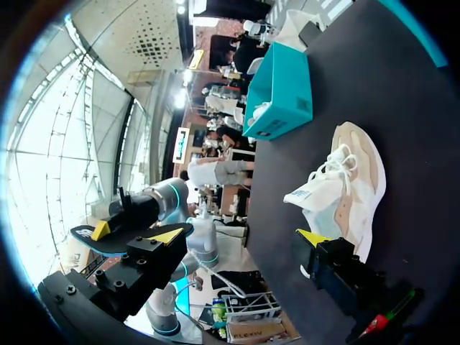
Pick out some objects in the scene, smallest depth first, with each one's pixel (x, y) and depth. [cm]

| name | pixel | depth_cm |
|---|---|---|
| beige and white sneaker | [342, 198] | 16.8 |
| teal plastic bin | [282, 77] | 37.2 |
| white chair | [255, 64] | 155.4 |
| white chair | [238, 116] | 249.5 |

